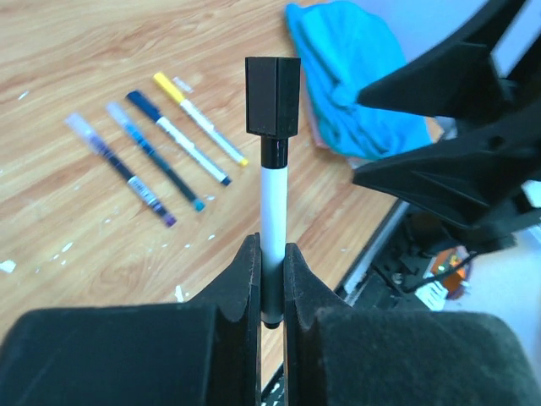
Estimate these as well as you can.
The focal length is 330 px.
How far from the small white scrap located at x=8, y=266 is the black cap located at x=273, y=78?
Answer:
~27.3 cm
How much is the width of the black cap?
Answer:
Maybe 1.6 cm.
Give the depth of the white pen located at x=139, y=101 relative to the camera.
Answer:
It's roughly 34.4 cm from the lens.
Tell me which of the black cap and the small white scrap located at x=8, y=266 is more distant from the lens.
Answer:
Farther: the small white scrap
